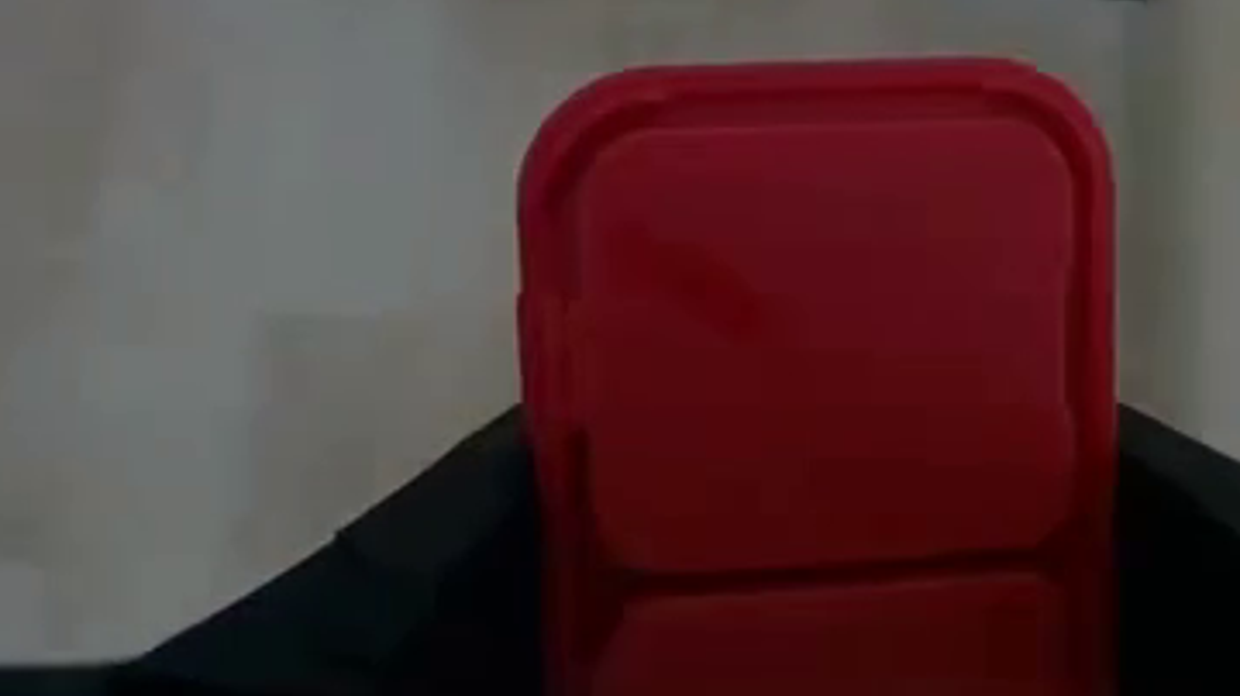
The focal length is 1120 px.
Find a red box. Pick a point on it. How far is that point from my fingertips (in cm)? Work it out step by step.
Where the fingertips would meet: at (821, 444), depth ≈ 10.9 cm
Red box: at (818, 232), depth ≈ 8.5 cm
Forward = object depth - fingertip depth = 8.5 - 10.9 = -2.4 cm
Right of the fingertips ≈ -0.3 cm
Down from the fingertips ≈ -2.0 cm
Distance = sqrt(forward^2 + right^2 + down^2) = sqrt((-2.4)^2 + (-0.3)^2 + (-2.0)^2) = 3.1 cm
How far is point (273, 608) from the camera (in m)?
0.07
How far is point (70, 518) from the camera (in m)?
0.28
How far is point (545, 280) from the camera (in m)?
0.09
